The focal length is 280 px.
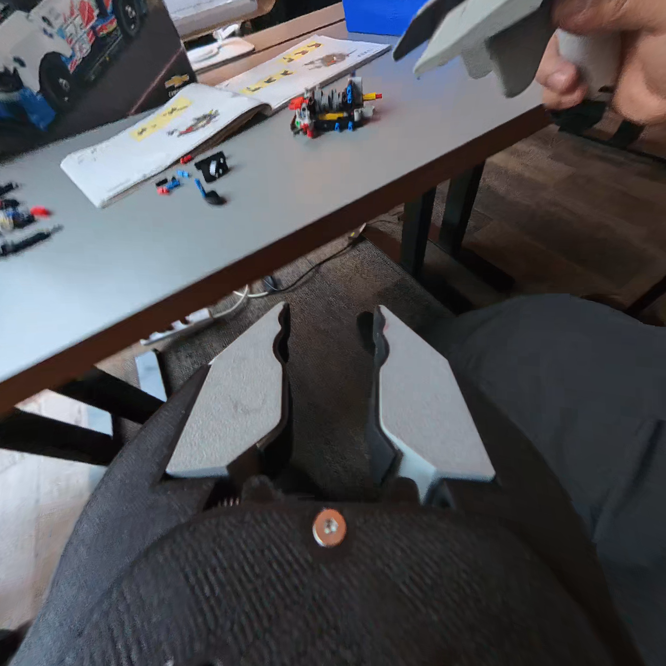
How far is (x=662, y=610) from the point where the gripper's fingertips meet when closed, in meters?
0.245

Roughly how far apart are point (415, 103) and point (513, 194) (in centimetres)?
121.0

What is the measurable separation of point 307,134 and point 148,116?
333mm

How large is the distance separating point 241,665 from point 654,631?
24.7 centimetres

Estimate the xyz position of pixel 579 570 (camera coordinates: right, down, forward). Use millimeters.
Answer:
(42, 41, 48)

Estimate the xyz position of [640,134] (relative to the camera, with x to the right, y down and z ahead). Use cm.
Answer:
(140.9, -91.1, 128.0)

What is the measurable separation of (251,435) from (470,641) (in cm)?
5.3

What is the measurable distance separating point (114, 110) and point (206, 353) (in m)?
0.736

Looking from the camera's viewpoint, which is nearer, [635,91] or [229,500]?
[229,500]

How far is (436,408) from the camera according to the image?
0.255 ft

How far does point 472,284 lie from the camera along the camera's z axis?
1.037 meters

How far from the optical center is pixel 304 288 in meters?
1.149

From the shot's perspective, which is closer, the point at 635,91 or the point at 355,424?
the point at 635,91

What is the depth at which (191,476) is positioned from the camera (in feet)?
0.203

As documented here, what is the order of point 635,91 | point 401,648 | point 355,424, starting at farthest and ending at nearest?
point 355,424
point 635,91
point 401,648

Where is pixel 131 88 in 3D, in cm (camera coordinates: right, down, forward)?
(-33.5, -40.7, 46.5)

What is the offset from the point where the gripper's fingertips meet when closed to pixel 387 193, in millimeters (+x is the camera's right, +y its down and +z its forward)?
(55, -123, 124)

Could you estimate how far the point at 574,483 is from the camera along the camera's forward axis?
20.6 centimetres

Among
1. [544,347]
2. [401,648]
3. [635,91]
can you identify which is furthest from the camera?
[544,347]

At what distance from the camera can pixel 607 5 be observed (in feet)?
0.480

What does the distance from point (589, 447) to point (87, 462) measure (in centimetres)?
112.0

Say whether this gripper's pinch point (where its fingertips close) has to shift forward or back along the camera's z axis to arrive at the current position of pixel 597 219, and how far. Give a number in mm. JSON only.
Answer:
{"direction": "forward", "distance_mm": 960}

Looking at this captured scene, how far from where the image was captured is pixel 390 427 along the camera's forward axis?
0.072 meters

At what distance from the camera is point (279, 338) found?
105 millimetres

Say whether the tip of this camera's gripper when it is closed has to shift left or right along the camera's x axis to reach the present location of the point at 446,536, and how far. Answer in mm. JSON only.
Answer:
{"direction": "right", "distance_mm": 20}

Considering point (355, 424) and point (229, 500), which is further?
point (355, 424)

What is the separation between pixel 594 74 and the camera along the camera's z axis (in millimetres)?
191
